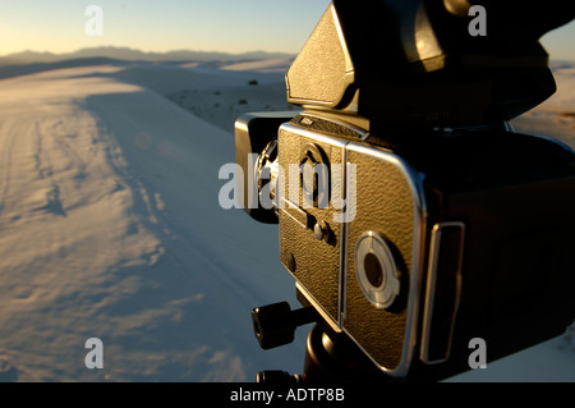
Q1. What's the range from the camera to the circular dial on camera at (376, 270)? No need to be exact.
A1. 19 cm

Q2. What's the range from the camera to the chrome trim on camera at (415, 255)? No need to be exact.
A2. 17 cm

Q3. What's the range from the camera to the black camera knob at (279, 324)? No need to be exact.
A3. 24 cm

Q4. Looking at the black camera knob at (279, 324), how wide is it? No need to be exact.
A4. 2 cm

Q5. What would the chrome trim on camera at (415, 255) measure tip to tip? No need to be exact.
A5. 8 cm

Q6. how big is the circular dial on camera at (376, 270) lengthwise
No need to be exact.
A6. 3 cm

